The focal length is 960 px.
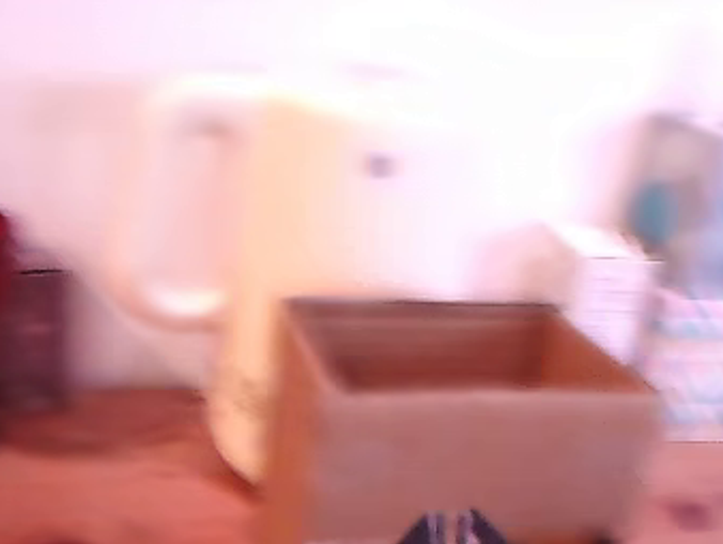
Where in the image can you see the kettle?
[317,236]

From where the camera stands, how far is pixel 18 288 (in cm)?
58.6

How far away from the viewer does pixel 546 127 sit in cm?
70.1

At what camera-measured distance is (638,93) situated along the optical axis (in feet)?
2.308

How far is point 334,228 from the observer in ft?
1.606

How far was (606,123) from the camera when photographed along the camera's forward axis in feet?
2.325

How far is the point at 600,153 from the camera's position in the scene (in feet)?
2.359
